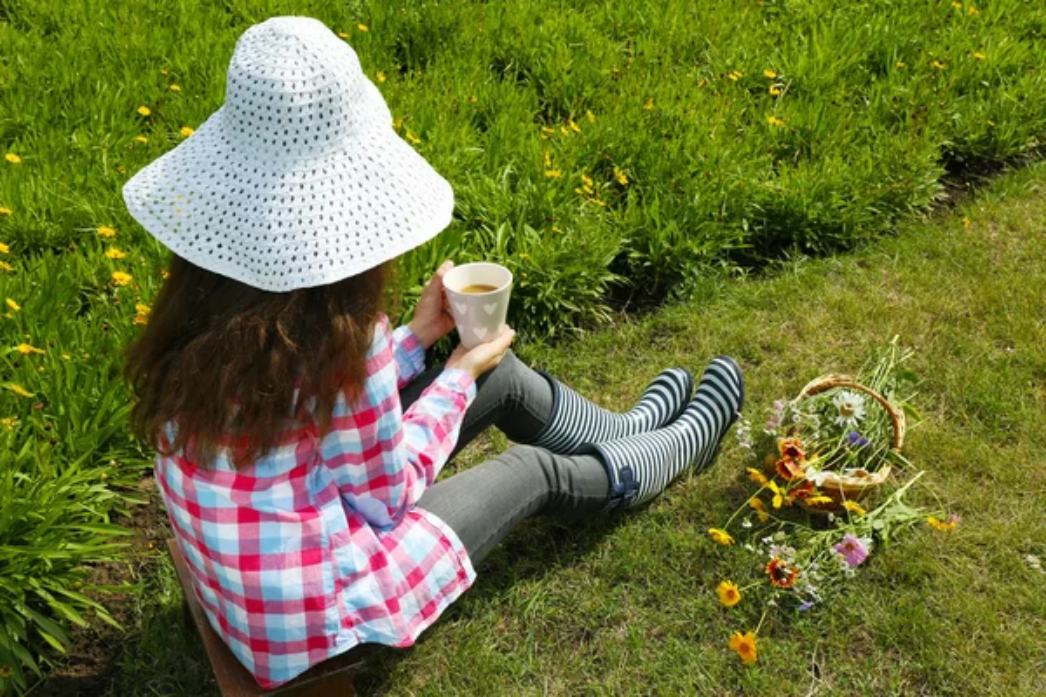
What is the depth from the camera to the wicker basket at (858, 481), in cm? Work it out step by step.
Edge pixels: (836, 374), (836, 505)
Physical size across the view ≈ 29.6 cm
Size in the image = 505 - 374 = 131 px
Focal length ≈ 1050 px
Distance = focal length × physical size / size in the image = 1050 × 29.6 / 131 = 237.3 cm
